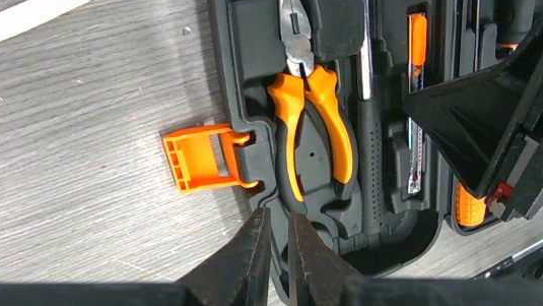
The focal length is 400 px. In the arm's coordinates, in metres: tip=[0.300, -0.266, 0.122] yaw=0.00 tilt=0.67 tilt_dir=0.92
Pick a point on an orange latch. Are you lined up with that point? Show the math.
Orange latch: pixel (203, 158)
Spot straight below the gripper: (206, 145)
Gap right in the image ≈ -0.002 m
Gap up in the image ≈ -0.008 m
Image right, in the arm's axes = (cos(yaw), sin(yaw)) = (cos(0.00), sin(0.00)) = (1.000, 0.000)
Image up, in the arm's axes = (-sin(yaw), cos(yaw)) = (0.000, 1.000)
Move = gap right * image right + gap up * image up = -0.002 * (1.000, 0.000) + (-0.008) * (0.000, 1.000) = (-0.002, -0.008) m
Goal = tip + move = (0.300, -0.266) + (-0.002, -0.008) = (0.298, -0.274) m
Length of the move = sqrt((-0.002)^2 + (-0.008)^2) = 0.008 m
Lined up (within 0.02 m)? 0.008 < 0.02, so yes
